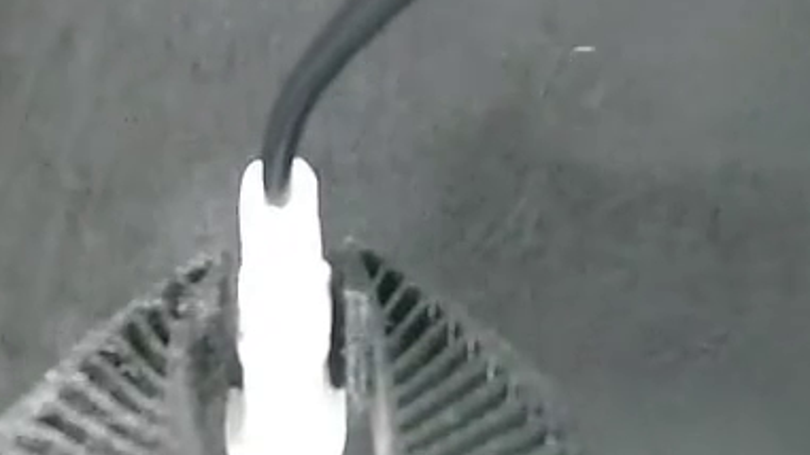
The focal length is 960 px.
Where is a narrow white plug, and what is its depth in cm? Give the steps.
Position in the image: (283, 336)
Opposite edges: (237, 316), (332, 316)
Size in the image = 332 - 237 = 95 px
True size ~ 1.2 cm
Distance from the camera = focal length * true size / size in the image = 960 * 1.2 / 95 = 12.1 cm
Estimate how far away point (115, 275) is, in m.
0.17
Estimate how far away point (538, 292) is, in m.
0.17
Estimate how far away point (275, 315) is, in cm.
12.3
